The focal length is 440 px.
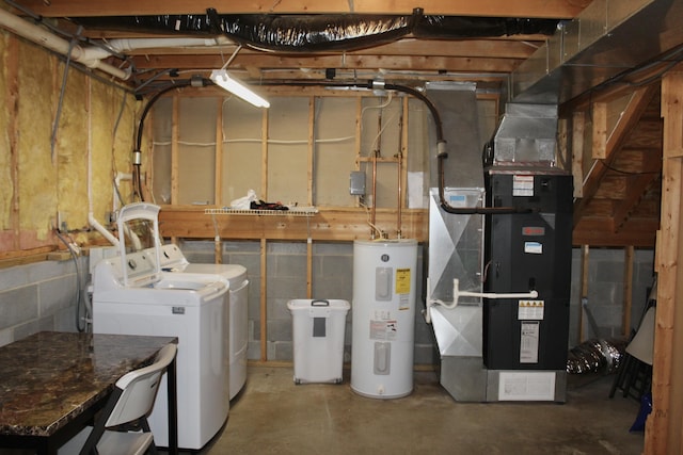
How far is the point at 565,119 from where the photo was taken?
402cm

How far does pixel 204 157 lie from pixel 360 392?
2582mm

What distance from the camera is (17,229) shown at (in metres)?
2.76

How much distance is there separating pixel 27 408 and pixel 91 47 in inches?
106

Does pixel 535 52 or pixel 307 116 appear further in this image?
pixel 307 116

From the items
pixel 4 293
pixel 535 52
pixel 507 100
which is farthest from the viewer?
pixel 507 100

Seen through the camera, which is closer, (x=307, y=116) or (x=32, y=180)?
(x=32, y=180)

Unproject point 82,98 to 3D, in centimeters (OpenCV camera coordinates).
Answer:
(-196, -98, 335)

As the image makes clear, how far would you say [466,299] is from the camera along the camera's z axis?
357cm

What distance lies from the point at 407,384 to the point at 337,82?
8.49 ft

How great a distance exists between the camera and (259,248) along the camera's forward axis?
425 centimetres

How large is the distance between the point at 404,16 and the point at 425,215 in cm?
175

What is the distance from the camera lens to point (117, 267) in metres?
2.75

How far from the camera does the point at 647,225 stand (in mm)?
4332

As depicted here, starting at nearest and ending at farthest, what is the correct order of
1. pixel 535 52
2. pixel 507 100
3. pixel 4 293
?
pixel 4 293
pixel 535 52
pixel 507 100

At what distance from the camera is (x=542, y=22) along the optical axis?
282cm

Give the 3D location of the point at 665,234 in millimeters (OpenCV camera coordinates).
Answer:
(1870, 43, 2562)

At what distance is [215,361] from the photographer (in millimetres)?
2764

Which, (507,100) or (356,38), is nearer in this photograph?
(356,38)

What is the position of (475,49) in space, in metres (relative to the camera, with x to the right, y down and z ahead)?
(1.02, -1.36, 3.38)

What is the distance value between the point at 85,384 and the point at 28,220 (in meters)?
1.72

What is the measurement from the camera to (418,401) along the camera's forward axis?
3559 millimetres

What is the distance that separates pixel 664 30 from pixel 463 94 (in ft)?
5.85
